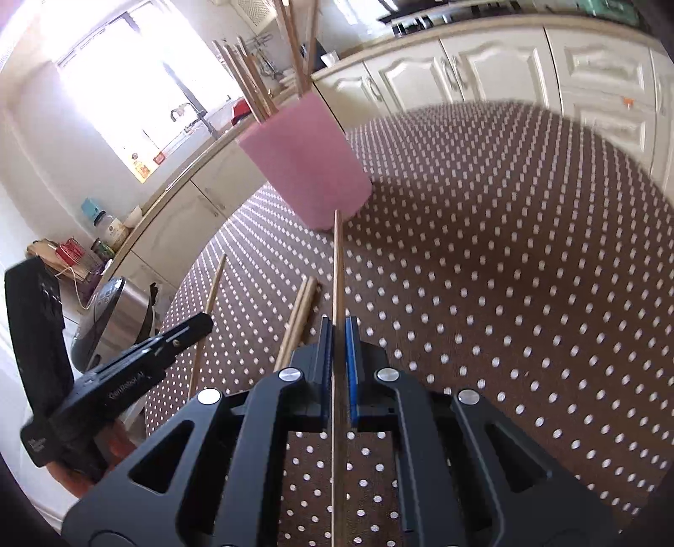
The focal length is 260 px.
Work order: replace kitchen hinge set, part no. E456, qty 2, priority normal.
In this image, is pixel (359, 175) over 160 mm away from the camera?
Yes
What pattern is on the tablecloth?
White dots on brown
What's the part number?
E456
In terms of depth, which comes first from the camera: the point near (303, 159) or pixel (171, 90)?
The point near (303, 159) is closest.
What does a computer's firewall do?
It monitors network traffic and blocks connections that its rules don't allow.
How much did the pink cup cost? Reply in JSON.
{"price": null, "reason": "can't tell from the photo"}
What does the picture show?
A black gripper with blue-lined jaws holds a thin stick over a dotted tablecloth in a kitchen, with more sticks lying on the table and standing in a pink cup.
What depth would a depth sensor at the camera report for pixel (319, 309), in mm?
Around 181 mm.
